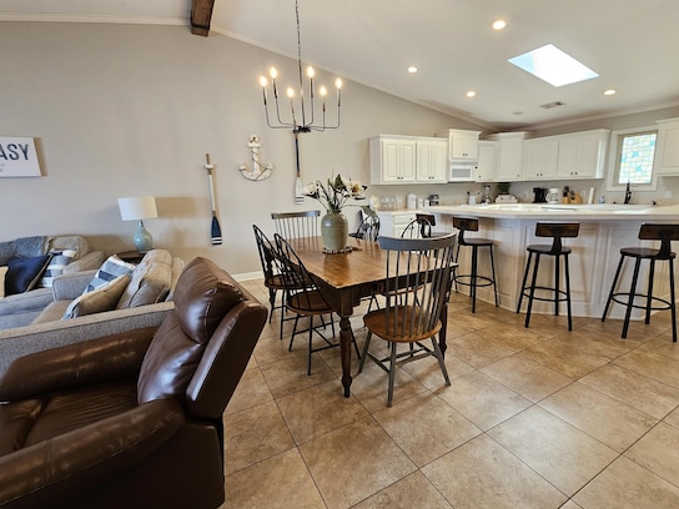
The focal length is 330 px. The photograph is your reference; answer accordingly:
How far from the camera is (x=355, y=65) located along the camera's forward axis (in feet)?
15.8

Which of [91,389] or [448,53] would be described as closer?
[91,389]

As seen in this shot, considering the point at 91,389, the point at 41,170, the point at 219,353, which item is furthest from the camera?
the point at 41,170

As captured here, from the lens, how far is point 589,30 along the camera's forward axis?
3114 millimetres

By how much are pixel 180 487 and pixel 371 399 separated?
3.98ft

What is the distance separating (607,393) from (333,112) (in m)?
4.88

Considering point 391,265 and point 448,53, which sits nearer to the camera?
point 391,265

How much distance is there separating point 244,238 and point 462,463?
4124 mm

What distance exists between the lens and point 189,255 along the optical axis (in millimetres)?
4737

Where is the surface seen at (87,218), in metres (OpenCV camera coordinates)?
(-2.97, -0.43, 4.17)

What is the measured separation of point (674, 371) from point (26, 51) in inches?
261

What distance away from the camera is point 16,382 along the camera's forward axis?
1.56 metres

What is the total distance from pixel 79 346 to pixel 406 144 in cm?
508

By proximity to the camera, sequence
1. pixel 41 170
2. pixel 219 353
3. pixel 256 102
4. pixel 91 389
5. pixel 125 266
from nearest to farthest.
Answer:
pixel 219 353, pixel 91 389, pixel 125 266, pixel 41 170, pixel 256 102

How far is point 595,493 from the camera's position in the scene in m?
1.43

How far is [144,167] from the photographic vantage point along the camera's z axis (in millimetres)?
4339

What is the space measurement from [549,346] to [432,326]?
134 centimetres

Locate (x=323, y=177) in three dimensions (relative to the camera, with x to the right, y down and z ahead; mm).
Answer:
(-228, -1231, 5324)

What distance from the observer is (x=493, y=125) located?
21.6ft

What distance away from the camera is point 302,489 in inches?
62.3

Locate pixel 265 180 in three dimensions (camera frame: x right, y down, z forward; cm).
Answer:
(-107, -109, 495)

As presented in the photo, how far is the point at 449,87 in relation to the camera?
16.3ft

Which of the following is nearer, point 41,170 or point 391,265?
point 391,265
